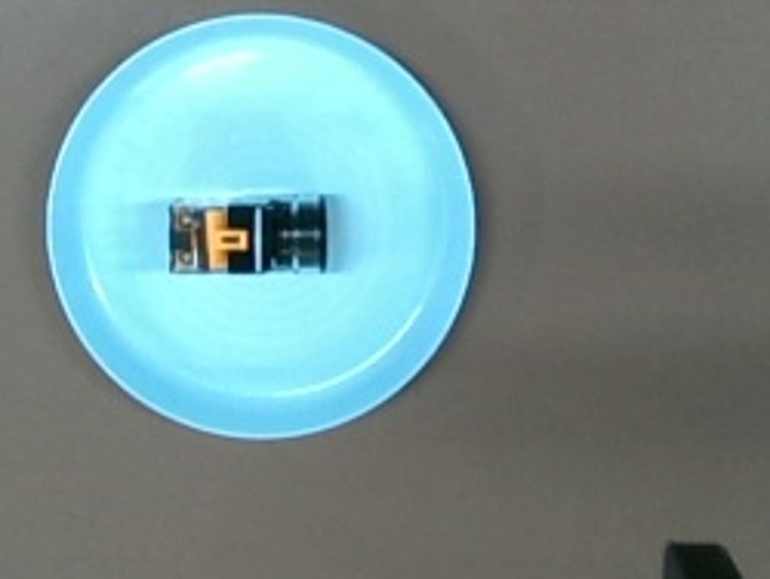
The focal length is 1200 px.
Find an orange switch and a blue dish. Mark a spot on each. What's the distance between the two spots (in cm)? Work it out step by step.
Orange switch: at (247, 232), depth ≈ 49.9 cm
Blue dish: at (133, 334), depth ≈ 53.7 cm
Offset in the image plane ≈ 7.4 cm
Depth offset = 53.7 − 49.9 = 3.8 cm
Straight-line distance = √(offset in the image plane² + depth offset²) = √(7.4² + 3.8²) = 8.3 cm
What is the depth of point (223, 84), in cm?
52.8
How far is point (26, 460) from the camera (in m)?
0.545
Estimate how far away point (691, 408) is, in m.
0.544
